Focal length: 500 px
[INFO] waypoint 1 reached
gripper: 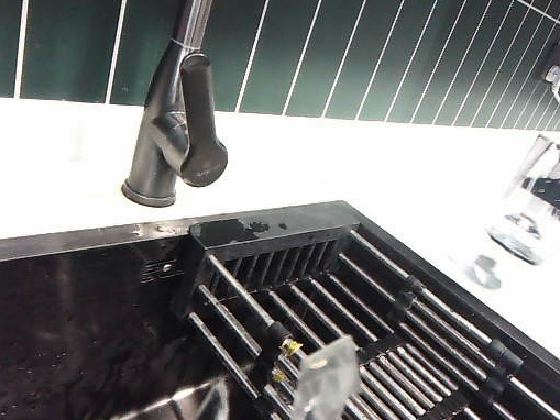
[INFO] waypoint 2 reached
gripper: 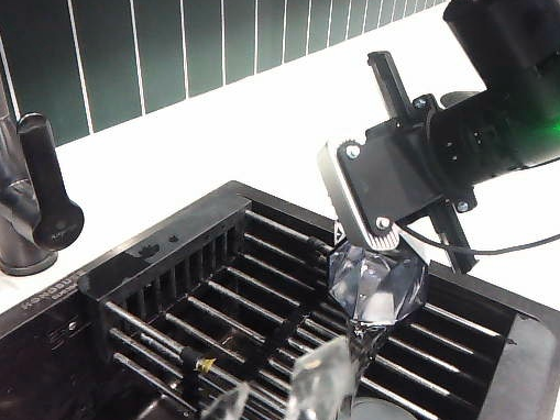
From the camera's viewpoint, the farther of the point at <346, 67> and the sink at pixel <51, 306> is the point at <346, 67>.
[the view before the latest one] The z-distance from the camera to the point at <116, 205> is 43 cm.
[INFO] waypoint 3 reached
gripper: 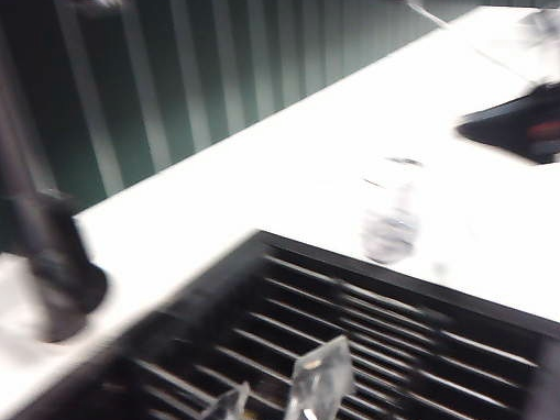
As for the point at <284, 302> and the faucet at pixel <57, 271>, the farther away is the point at <284, 302>.
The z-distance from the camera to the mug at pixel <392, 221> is 63 cm.
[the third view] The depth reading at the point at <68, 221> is 38 cm.
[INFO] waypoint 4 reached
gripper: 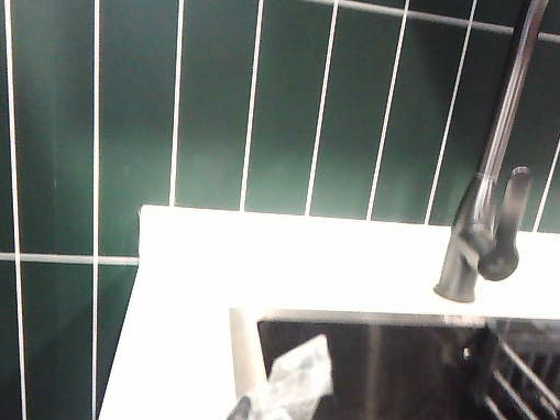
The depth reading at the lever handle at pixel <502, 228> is 46 cm.
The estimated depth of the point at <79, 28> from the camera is 49 cm.
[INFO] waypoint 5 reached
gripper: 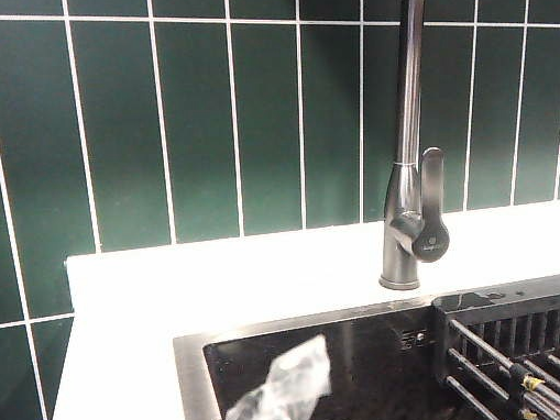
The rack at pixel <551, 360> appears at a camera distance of 52 cm.
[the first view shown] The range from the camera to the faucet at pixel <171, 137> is 40 cm.
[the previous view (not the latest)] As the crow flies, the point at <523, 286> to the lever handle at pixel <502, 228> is 20 cm.
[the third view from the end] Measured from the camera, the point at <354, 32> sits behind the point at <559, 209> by 37 cm.
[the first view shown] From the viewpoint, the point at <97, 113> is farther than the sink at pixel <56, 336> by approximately 8 cm.
